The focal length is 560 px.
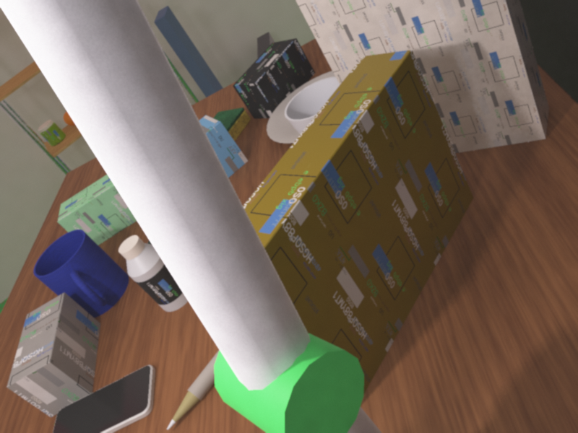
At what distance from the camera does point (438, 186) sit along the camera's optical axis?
1.851 feet

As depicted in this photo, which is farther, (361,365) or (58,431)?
(58,431)

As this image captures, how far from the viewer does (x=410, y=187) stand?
1.737 feet

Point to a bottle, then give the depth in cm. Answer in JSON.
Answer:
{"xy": [152, 273], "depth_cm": 70.2}

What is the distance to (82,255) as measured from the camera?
0.783 metres

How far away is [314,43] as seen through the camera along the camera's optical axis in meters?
1.154

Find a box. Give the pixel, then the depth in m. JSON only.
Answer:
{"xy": [97, 211], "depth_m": 0.952}

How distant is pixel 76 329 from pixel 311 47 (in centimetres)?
71.9

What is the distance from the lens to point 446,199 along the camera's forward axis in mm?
577

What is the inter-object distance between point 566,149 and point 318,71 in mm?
546

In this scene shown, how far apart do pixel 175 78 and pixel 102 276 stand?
2.088 ft

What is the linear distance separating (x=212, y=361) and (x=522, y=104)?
43.5 cm

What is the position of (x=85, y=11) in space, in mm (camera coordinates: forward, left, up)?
(190, 69, 69)

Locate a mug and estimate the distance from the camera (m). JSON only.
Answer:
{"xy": [82, 273], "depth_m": 0.783}

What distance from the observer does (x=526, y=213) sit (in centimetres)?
56.5

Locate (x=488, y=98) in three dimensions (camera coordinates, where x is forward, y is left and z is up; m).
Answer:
(0.614, -0.217, 0.129)

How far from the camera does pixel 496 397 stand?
0.448 meters

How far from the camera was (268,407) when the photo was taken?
280 millimetres

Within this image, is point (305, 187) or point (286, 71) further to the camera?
point (286, 71)

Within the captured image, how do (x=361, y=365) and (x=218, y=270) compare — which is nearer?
(x=218, y=270)
